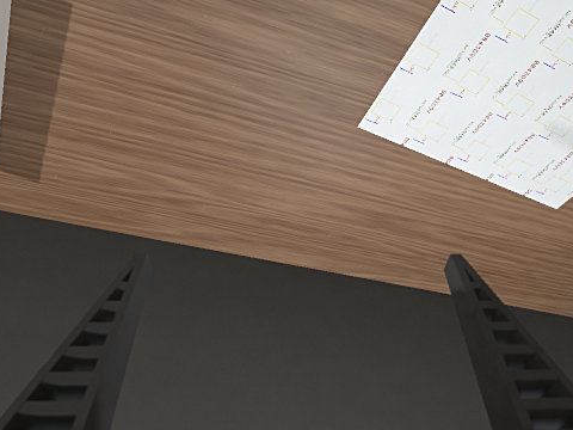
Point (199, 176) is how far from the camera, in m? Roughly 0.48 meters from the viewpoint.
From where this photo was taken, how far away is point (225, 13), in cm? Point (225, 13) sits about 36 centimeters away.
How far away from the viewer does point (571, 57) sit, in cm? The camera is 38 centimeters from point (571, 57).
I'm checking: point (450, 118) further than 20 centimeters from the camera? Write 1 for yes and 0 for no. 1
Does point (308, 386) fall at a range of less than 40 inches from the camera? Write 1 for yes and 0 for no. 1
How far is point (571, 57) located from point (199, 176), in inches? Roughly 16 inches.
